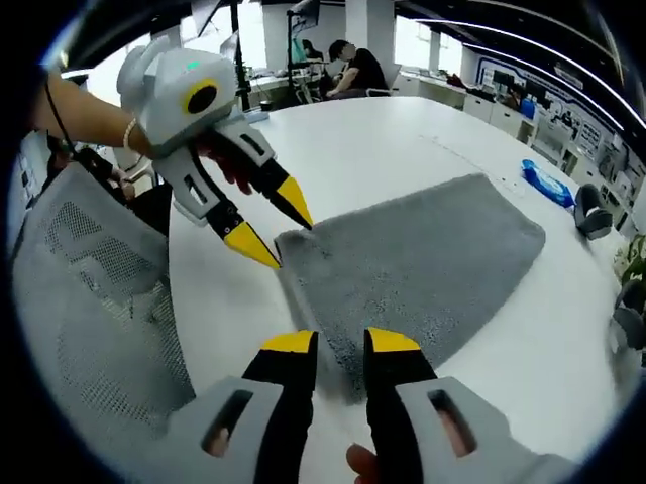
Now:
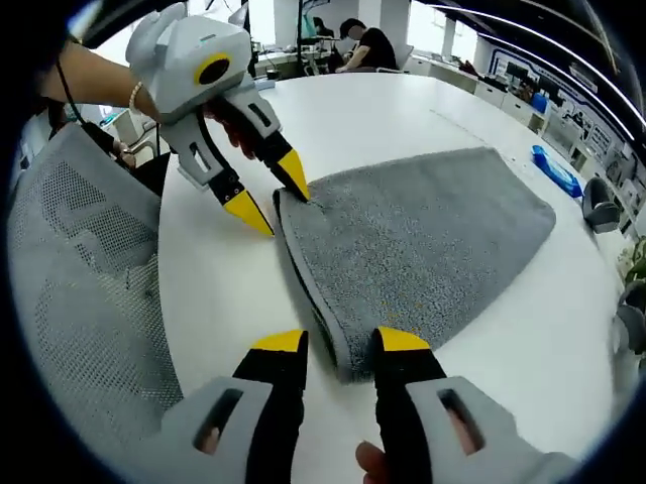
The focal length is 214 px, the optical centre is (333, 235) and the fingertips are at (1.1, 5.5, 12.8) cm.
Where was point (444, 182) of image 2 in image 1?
[435, 217]
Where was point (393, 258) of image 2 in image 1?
[389, 299]
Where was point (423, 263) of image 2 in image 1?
[416, 301]
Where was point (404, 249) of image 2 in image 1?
[398, 290]
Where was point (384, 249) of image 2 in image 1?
[380, 292]
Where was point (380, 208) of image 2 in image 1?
[375, 250]
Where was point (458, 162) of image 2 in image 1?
[449, 193]
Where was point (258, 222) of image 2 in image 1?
[261, 253]
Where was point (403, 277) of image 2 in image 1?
[398, 315]
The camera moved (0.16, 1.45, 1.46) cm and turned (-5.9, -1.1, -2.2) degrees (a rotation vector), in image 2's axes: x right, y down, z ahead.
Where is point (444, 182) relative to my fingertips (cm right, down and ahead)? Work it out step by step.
Same point in image 1: (435, 217)
Lens distortion: too large to triangulate
Estimated depth ≈ 20.8 cm
Right of the camera ≈ 12.2 cm
Down from the camera ≈ -5.9 cm
Offset = (right, down, depth) - fingertips = (12.2, -5.9, 20.8) - (1.1, 5.5, 12.8) = (11.1, -11.4, 8.0) cm
Would closing now pinch that exact spot? no
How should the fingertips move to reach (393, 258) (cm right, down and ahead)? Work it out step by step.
Same point in image 1: (389, 299)
Lens distortion: too large to triangulate
Estimated depth ≈ 15.2 cm
Right of the camera = (x - centre x) · depth / focal length = (393 - 333) · 15.2 / 214 = 4.3 cm
Down from the camera = (y - centre y) · depth / focal length = (258 - 235) · 15.2 / 214 = 1.6 cm
Offset = (right, down, depth) - fingertips = (4.3, 1.6, 15.2) - (1.1, 5.5, 12.8) = (3.2, -3.9, 2.4) cm
Would closing now pinch that exact spot? no
